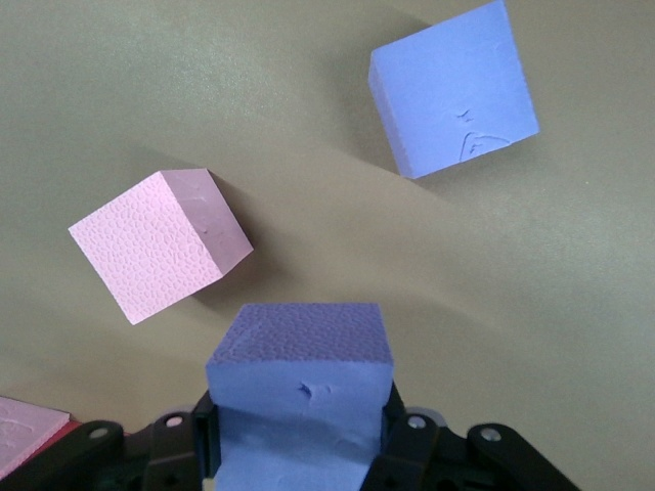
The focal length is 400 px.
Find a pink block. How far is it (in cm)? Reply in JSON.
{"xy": [154, 246], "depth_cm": 20.0}
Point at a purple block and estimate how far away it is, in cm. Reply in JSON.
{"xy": [300, 373], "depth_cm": 12.3}
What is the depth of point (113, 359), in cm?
28.6
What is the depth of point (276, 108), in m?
0.242
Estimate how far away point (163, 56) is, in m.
0.240
